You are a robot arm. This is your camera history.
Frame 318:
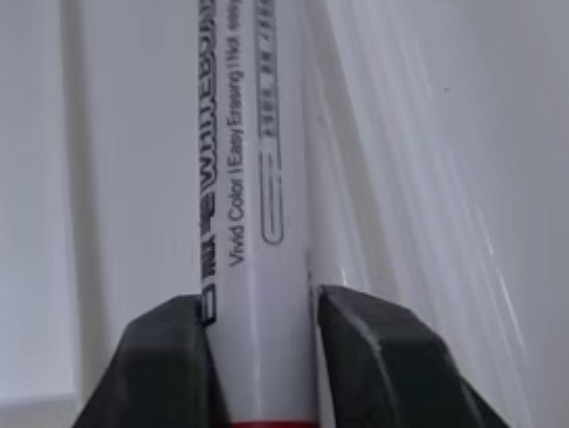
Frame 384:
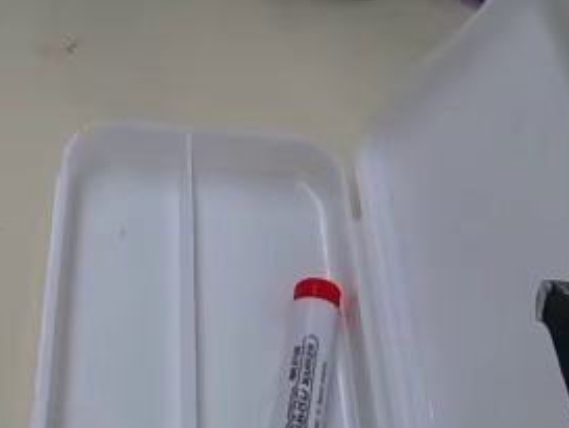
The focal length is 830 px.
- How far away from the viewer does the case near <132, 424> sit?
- 20.7 centimeters
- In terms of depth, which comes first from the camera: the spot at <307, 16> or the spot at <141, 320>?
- the spot at <141, 320>
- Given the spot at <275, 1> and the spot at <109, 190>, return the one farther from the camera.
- the spot at <275, 1>
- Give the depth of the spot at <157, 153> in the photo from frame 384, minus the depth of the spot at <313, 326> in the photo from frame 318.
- 16.2 centimeters
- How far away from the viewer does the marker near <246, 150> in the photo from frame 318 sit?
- 10.0 centimeters
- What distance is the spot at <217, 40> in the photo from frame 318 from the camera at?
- 10.6 centimeters
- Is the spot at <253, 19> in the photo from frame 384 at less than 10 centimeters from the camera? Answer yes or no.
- no
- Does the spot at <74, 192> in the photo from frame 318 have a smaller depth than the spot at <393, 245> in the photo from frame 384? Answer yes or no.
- yes
